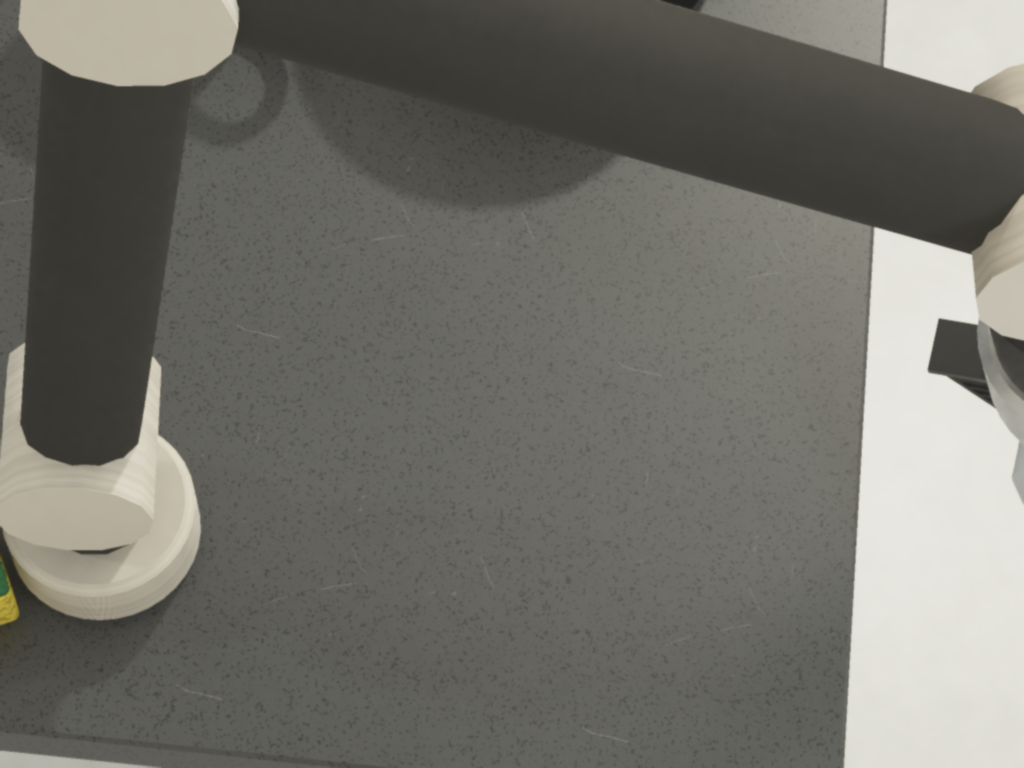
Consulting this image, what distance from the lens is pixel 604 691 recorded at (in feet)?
4.056

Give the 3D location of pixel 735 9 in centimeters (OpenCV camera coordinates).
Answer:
(10.9, -18.3, 139.2)

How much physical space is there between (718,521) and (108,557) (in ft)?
0.887

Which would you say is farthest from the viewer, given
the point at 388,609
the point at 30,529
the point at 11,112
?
the point at 11,112

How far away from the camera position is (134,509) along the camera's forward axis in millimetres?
1154

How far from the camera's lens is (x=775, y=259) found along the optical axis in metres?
1.331

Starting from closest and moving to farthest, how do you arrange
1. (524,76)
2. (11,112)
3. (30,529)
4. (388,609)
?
1. (524,76)
2. (30,529)
3. (388,609)
4. (11,112)

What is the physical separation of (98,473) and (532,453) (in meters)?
0.227

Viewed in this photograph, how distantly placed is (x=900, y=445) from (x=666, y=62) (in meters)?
1.358

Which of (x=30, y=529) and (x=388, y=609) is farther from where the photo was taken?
(x=388, y=609)

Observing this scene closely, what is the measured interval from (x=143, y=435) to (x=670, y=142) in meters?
0.369

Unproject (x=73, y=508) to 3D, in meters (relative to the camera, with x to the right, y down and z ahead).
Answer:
(-0.177, 0.050, 1.153)

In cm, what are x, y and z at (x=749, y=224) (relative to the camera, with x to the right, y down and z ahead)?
(11.2, -7.5, 133.9)

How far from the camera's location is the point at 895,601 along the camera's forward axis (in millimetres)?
2129

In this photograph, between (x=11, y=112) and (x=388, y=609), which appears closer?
(x=388, y=609)

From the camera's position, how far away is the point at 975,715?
209.0 centimetres

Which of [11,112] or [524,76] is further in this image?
[11,112]

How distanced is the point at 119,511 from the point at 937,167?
1.380 ft

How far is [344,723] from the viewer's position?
48.36 inches

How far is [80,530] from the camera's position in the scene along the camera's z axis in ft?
3.849

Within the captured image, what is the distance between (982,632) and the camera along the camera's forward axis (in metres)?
2.119

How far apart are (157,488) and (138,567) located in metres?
0.038

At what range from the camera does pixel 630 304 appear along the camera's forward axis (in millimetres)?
1320
